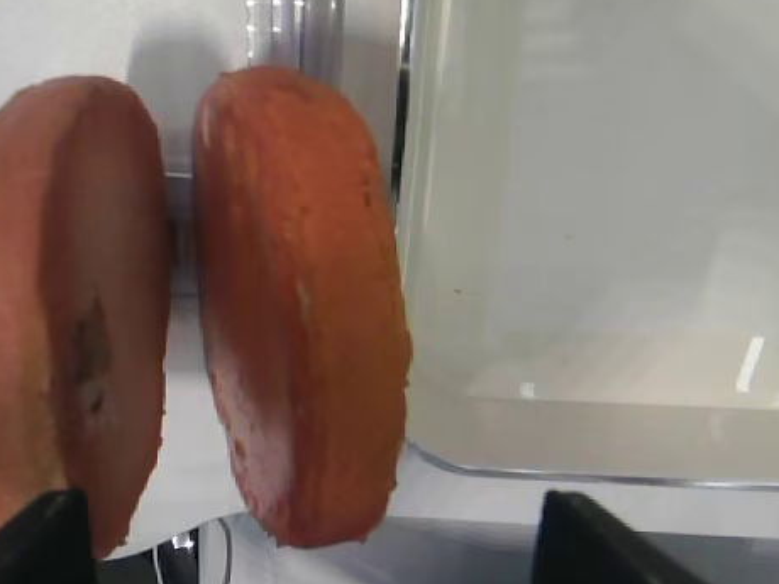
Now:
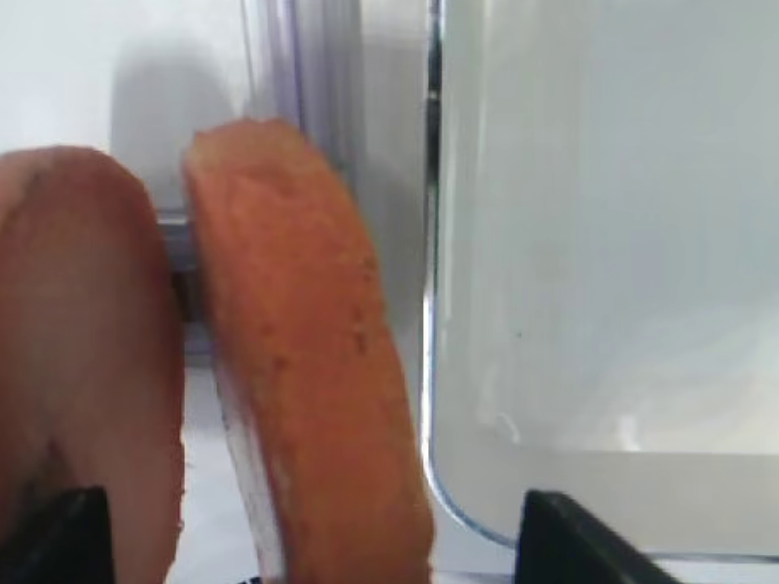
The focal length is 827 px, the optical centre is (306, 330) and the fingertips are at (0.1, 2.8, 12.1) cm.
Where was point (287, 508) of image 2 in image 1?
[306, 320]
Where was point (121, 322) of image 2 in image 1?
[137, 235]
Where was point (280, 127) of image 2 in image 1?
[292, 71]
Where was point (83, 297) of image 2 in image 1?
[118, 199]
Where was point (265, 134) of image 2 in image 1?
[282, 72]
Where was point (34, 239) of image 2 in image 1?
[94, 138]
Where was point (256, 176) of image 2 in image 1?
[283, 89]
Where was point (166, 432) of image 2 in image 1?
[155, 351]
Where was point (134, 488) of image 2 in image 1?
[133, 383]
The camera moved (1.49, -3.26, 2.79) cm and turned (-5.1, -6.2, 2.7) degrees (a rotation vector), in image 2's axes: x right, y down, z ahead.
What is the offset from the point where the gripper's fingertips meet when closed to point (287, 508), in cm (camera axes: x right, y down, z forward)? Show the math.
Match in image 1: (306, 320)
Lens distortion: small
Without the rotation = (306, 320) rotated by (5.1, 6.2, -2.7) degrees = (394, 244)
Shift in y = 244 - 508 = -264 px
Pixels from centre = 244 - 330 = -86 px
Depth = (focal length × move down - pixels from centre × move ahead) / shift = (827 × (-3.26) - (-86) × 2.79) / (-264) = (-2696.02 - (-239.94)) / (-264) = -2456.08 / (-264) = 9.3 cm
Right of the camera = (x - centre x) × depth / focal length = (287 - 306) × 9.3 / 827 = -0.2 cm
Down from the camera = (y - centre y) × depth / focal length = (508 - 330) × 9.3 / 827 = 2.0 cm
From the fingertips = (right, down, depth) - fingertips = (-0.2, 2.0, 9.3) - (0.1, 2.8, 12.1) = (-0.3, -0.8, -2.8) cm
Between the fingers? maybe
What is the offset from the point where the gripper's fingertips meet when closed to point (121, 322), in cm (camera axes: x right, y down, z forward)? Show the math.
Match in image 1: (137, 235)
Lens distortion: small
Without the rotation = (137, 235) rotated by (5.1, 6.2, -2.7) degrees = (221, 168)
Shift in y = 168 - 322 = -154 px
Pixels from centre = 168 - 330 = -162 px
Depth = (focal length × move down - pixels from centre × move ahead) / shift = (827 × (-3.26) - (-162) × 2.79) / (-154) = (-2696.02 - (-451.98)) / (-154) = -2244.04 / (-154) = 14.6 cm
Right of the camera = (x - centre x) × depth / focal length = (121 - 306) × 14.6 / 827 = -3.3 cm
Down from the camera = (y - centre y) × depth / focal length = (322 - 330) × 14.6 / 827 = -0.1 cm
From the fingertips = (right, down, depth) - fingertips = (-3.3, -0.1, 14.6) - (0.1, 2.8, 12.1) = (-3.4, -2.9, 2.5) cm
Between the fingers? no
